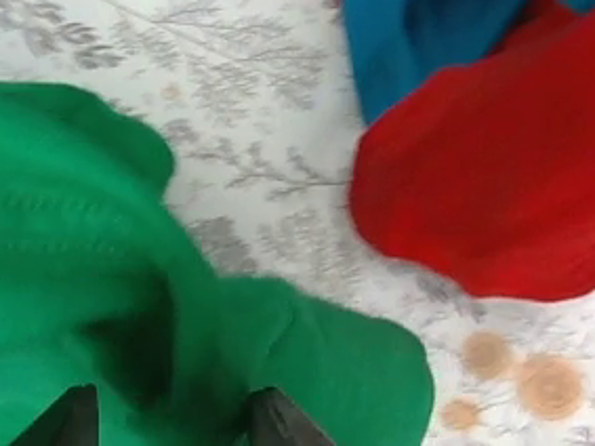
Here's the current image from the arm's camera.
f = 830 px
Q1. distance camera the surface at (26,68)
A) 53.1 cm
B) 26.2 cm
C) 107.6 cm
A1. A

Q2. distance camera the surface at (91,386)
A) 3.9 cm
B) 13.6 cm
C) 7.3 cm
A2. B

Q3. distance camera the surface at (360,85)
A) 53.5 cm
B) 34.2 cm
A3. A

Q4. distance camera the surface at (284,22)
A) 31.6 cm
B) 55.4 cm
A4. B

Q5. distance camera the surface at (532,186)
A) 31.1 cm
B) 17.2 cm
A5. A

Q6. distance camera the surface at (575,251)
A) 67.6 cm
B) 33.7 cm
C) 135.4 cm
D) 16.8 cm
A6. B

